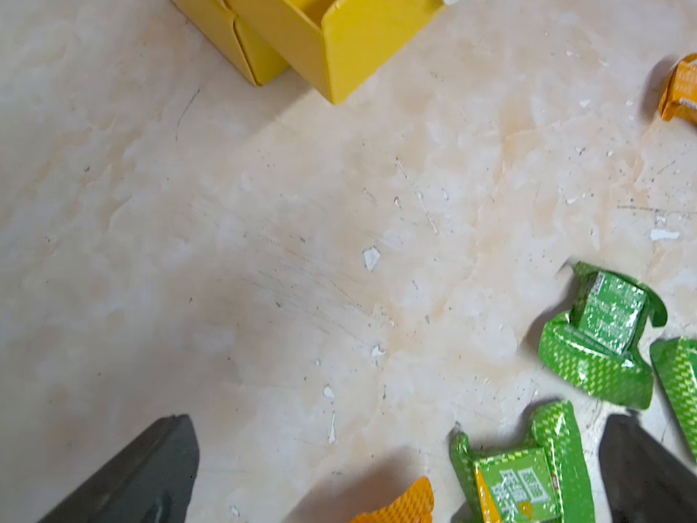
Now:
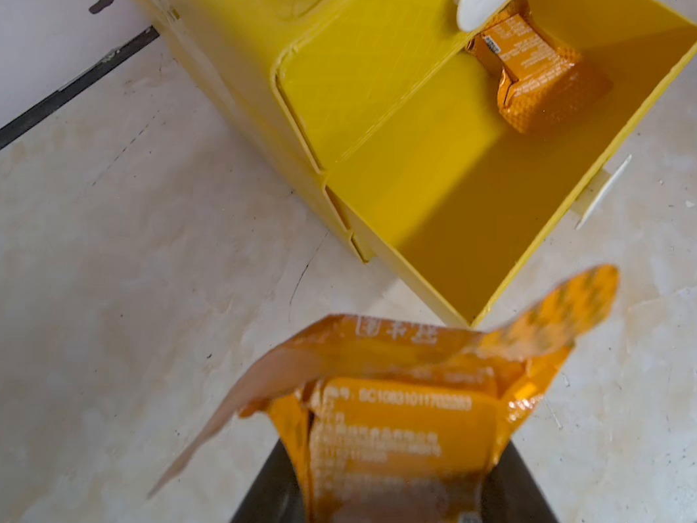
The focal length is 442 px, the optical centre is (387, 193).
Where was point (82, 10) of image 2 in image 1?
out of view
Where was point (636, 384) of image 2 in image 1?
[507, 198]
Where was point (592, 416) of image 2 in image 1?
[466, 224]
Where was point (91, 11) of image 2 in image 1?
out of view
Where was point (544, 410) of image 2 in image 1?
[423, 219]
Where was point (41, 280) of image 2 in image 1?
out of view
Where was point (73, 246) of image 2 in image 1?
out of view
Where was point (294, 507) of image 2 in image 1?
on the gripper
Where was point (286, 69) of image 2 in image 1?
out of view
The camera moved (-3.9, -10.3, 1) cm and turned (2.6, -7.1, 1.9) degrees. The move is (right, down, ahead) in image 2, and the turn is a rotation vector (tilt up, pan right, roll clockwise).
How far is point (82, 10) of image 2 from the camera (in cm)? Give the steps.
Same point in image 1: out of view, so can't triangulate
Estimated depth: about 41.0 cm
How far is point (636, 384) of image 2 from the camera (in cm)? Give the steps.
Same point in image 1: (507, 198)
Lens distortion: small, but non-square pixels can throw off triangulation
Estimated depth: about 28.7 cm
